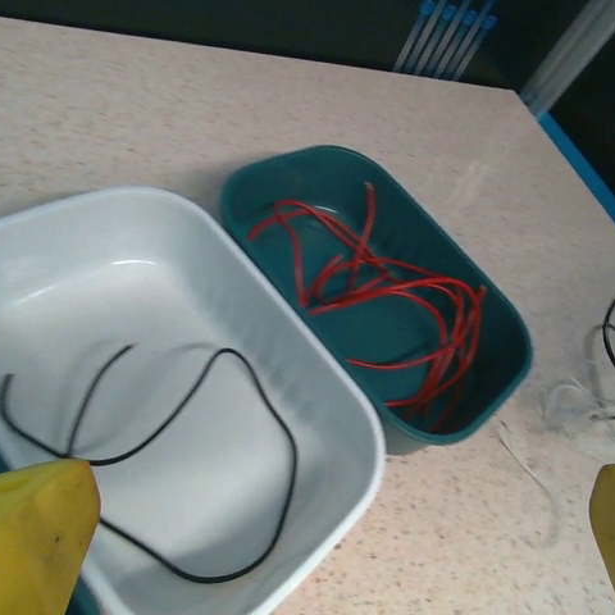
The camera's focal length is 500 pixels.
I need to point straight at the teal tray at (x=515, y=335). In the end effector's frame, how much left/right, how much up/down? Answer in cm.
13.3 right, then 12.2 down
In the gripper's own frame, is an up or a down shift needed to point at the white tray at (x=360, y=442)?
down
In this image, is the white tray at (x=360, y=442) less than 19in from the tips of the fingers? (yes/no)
Yes.
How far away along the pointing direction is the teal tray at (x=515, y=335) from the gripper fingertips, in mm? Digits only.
269
